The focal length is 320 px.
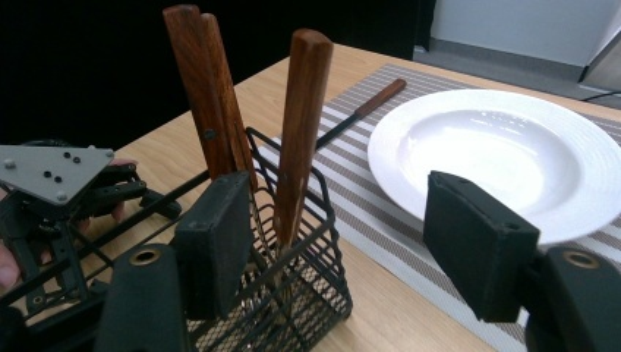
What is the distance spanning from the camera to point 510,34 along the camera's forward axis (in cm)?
153.5

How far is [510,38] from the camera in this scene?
1545mm

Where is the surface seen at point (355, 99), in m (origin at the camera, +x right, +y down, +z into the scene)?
(0.065, -0.109, 0.455)

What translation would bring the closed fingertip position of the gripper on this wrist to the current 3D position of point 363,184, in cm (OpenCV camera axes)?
(4.7, 0.2, 21.8)

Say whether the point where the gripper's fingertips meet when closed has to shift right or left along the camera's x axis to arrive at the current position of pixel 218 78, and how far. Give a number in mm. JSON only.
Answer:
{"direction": "left", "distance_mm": 57}

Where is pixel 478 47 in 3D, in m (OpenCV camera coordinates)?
(0.888, -0.675, 1.670)

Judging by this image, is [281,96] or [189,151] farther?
[281,96]

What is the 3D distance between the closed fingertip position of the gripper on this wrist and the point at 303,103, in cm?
3.6

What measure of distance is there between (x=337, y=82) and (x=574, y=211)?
1.149 feet

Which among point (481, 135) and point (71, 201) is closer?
point (71, 201)

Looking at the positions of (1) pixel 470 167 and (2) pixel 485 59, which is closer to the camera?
(1) pixel 470 167

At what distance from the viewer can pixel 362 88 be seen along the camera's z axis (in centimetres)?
47.2

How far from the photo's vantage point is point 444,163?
0.325 meters

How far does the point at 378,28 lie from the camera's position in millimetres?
1439

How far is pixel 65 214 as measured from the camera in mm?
250

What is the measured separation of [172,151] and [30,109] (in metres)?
0.758

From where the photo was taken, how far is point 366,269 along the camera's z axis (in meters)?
0.261

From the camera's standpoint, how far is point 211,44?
0.163 metres

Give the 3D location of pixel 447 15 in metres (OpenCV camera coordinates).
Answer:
(0.744, -0.867, 1.712)

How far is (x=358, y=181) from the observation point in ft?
1.100

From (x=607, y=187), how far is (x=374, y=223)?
0.182 meters

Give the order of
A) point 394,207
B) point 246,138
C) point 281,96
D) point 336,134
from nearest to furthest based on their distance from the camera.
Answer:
point 246,138
point 394,207
point 336,134
point 281,96

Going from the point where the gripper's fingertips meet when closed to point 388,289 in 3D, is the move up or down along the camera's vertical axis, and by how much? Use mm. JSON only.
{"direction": "down", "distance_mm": 81}

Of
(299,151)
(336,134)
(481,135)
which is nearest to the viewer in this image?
(299,151)

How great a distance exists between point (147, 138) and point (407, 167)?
14.84 inches

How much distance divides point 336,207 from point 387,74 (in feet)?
0.911

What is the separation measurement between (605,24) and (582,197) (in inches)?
61.34
